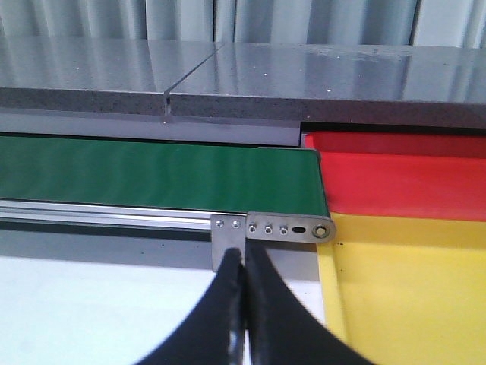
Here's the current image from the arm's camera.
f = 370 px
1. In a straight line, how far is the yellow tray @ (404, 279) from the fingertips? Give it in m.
0.297 m
